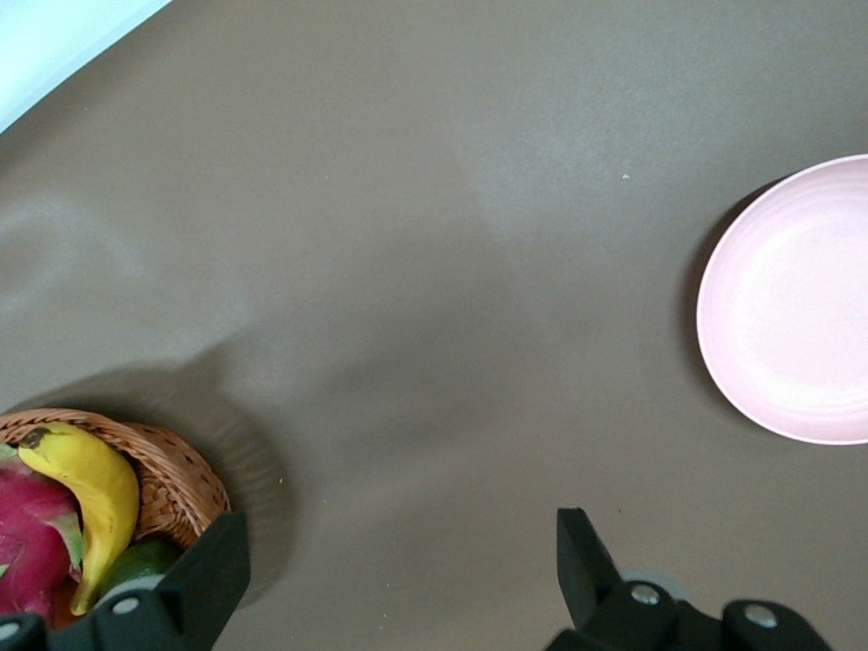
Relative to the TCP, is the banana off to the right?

No

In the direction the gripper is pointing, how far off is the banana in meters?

0.183m

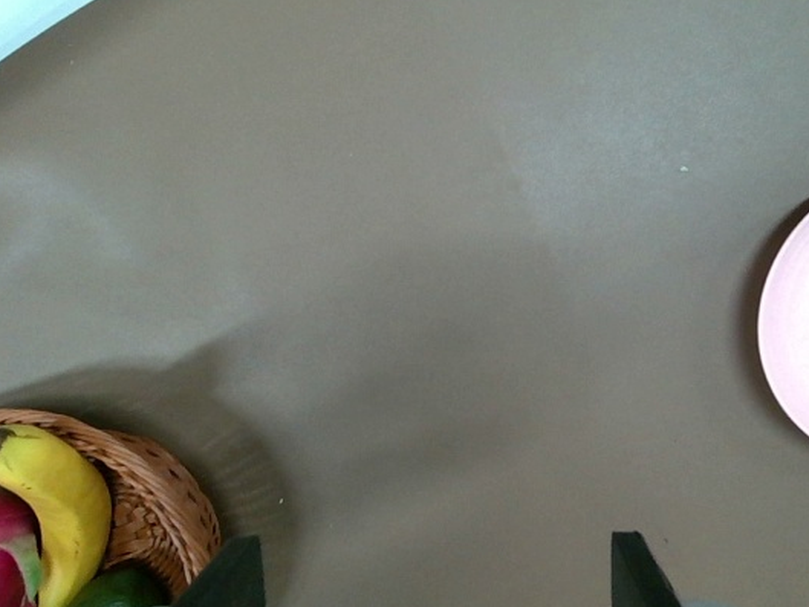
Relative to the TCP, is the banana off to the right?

No

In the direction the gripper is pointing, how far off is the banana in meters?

0.169m

